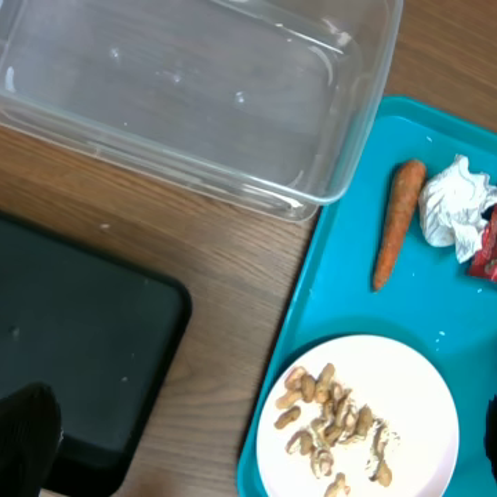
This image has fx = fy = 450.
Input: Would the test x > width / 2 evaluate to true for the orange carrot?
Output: yes
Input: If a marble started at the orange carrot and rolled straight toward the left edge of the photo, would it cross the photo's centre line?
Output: yes
